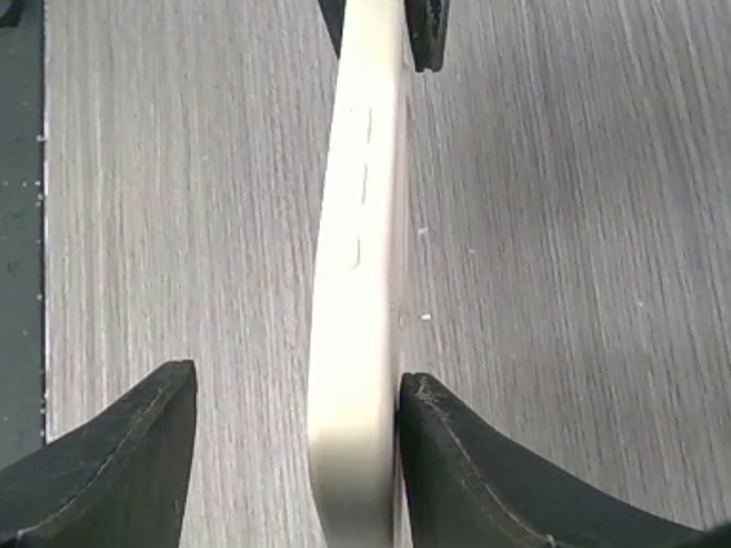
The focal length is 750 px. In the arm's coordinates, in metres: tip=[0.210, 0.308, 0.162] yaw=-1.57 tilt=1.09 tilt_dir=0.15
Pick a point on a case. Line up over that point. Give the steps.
Case: pixel (366, 284)
Going straight down, the gripper lands at: (397, 421)
Error right in the image ≈ 0.020 m (as if seen from straight overhead; perspective puts the point's pixel left of the landing spot)
Error up in the image ≈ 0.014 m
Image right, in the arm's axes = (cos(yaw), sin(yaw)) = (cos(-1.57), sin(-1.57)) = (0.001, -1.000)
Image up, in the arm's axes = (-sin(yaw), cos(yaw)) = (1.000, 0.001)
Move = error right × image right + error up × image up = 0.020 × (0.001, -1.000) + 0.014 × (1.000, 0.001) = (0.014, -0.020) m
Target = tip + move = (0.210, 0.308) + (0.014, -0.020) = (0.224, 0.288) m
Distance to move = √(0.014² + (-0.020)²) = 0.024 m
Already lined up (within 0.02 m)? 0.024 ≥ 0.02, so no
